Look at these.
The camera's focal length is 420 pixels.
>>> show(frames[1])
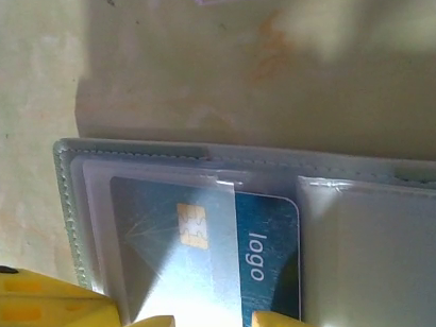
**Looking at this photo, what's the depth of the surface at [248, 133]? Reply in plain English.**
Roughly 9.6cm.

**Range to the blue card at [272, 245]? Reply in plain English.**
Roughly 9.0cm from the viewpoint.

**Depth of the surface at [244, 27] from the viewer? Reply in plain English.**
I'd say 9.0cm.

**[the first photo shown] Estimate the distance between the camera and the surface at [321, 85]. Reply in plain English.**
It's 8.3cm away.

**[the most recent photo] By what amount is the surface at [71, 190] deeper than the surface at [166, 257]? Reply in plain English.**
Approximately 2.5cm.

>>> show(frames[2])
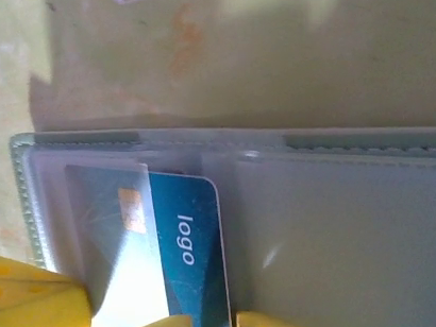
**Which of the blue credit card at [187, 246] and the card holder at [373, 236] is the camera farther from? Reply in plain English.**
The farther one is the blue credit card.

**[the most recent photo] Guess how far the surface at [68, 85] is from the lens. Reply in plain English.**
About 12.1cm.

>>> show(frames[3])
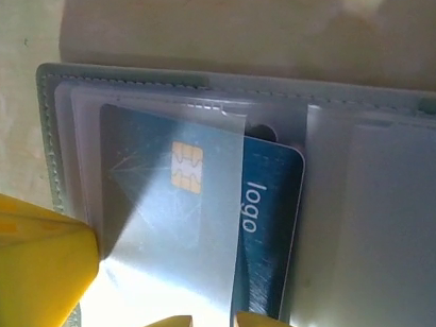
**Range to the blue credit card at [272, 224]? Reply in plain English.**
It's 8.6cm away.

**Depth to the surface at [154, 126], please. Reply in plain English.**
9.8cm or so.

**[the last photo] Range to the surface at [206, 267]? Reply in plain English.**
Approximately 9.9cm.

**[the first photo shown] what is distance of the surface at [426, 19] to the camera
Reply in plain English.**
Approximately 7.0cm.

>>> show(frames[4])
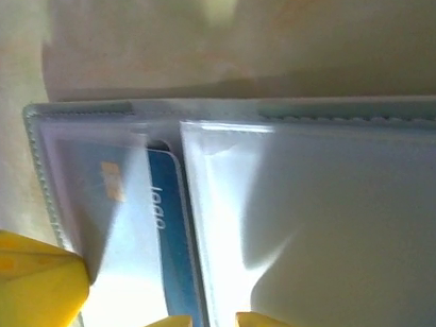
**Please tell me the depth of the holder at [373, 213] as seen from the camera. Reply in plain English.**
The depth is 7.3cm.

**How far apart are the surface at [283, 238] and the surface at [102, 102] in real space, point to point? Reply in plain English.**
They're about 6.8cm apart.

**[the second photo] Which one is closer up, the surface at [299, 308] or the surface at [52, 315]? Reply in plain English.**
I'd say the surface at [299, 308].

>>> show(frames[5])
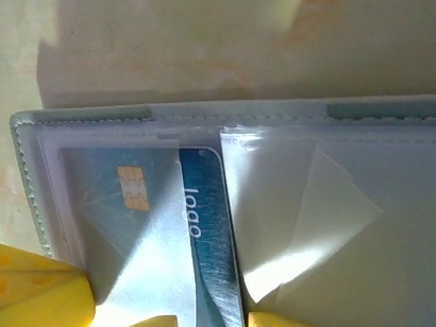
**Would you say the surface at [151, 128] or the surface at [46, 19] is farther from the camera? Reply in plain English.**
It's the surface at [46, 19].

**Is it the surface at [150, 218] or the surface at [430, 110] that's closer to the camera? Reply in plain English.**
Should be the surface at [430, 110].

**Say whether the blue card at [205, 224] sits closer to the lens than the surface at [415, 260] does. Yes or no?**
No.

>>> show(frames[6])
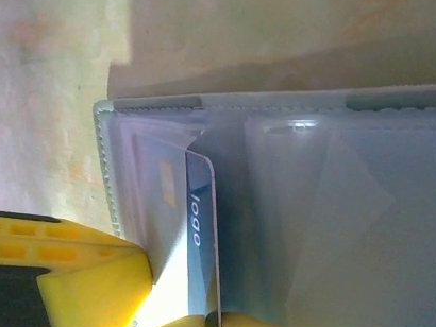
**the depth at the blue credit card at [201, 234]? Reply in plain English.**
Maybe 10.2cm.

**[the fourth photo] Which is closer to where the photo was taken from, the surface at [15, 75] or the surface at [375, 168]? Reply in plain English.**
The surface at [375, 168], I think.

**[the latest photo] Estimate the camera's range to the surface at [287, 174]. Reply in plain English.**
The surface at [287, 174] sits about 9.3cm away.

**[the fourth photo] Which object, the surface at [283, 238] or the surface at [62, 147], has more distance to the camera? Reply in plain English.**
Probably the surface at [62, 147].

